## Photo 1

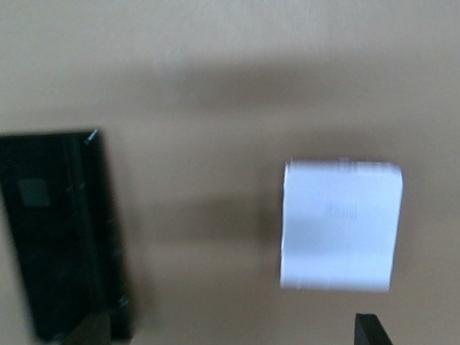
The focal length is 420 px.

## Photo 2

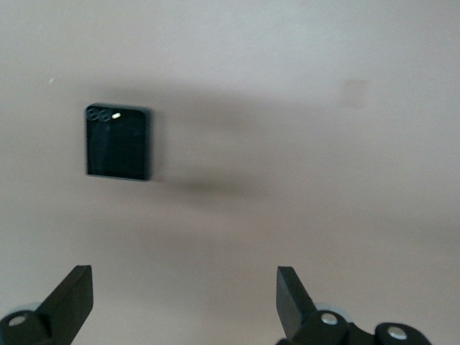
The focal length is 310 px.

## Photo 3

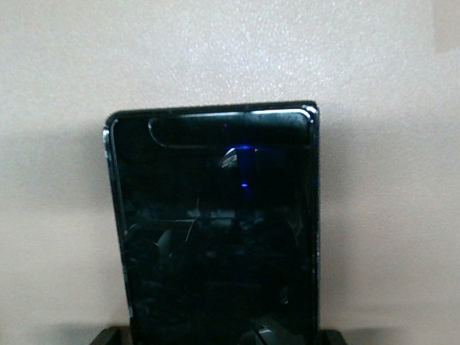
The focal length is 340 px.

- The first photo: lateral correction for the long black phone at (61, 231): Left by 5 in
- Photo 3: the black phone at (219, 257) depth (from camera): 5 in
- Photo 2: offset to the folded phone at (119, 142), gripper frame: Left by 3 in, up by 2 in, forward by 7 in
